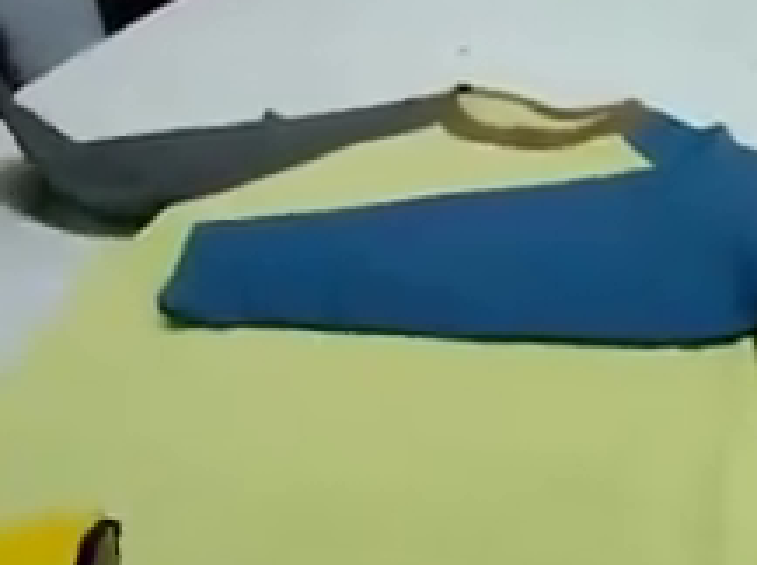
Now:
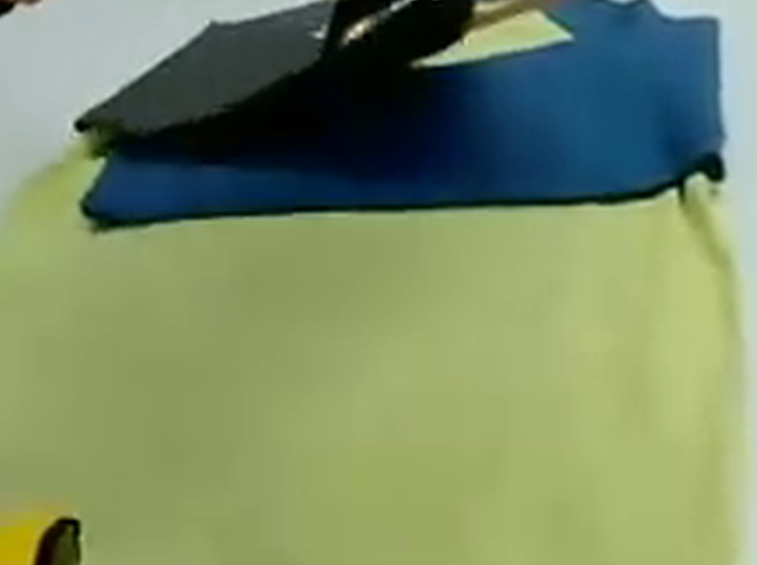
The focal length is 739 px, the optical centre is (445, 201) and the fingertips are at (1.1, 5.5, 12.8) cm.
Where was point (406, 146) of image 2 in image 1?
[484, 271]
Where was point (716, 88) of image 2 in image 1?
out of view
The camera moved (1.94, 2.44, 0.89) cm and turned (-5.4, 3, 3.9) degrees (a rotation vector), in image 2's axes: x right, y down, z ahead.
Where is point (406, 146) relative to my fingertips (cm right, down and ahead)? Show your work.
Same point in image 1: (484, 271)
Lens distortion: small
Corrected for the turn = (484, 271) rotated by (5.4, -3, -3.9) degrees = (447, 200)
Shift in y = 200 − 146 = 54 px
Pixels from centre = 200 − 201 = -1 px
Depth = (focal length × move down − pixels from centre × move ahead) ÷ shift = (739 × 2.44 − (-1) × 0.89) ÷ 54 = (1803.16 − (-0.89)) ÷ 54 = 1804.05 ÷ 54 = 33.4 cm
Right of the camera = (x − centre x) × depth ÷ focal length = (406 − 445) × 33.4 ÷ 739 = -1.8 cm
Down from the camera = (y − centre y) × depth ÷ focal length = (146 − 201) × 33.4 ÷ 739 = -2.5 cm
Offset = (right, down, depth) − fingertips = (-1.8, -2.5, 33.4) − (1.1, 5.5, 12.8) = (-2.9, -8.0, 20.6) cm
Would closing now pinch that exact spot? no
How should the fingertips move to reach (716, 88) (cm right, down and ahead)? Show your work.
Same point in image 1: out of view, so can't triangulate
Depth ≈ 32.2 cm
Right of the camera ≈ 12.5 cm
Down from the camera ≈ -5.2 cm
Offset = (right, down, depth) − fingertips = (12.5, -5.2, 32.2) − (1.1, 5.5, 12.8) = (11.4, -10.7, 19.4) cm
Would closing now pinch that exact spot? no
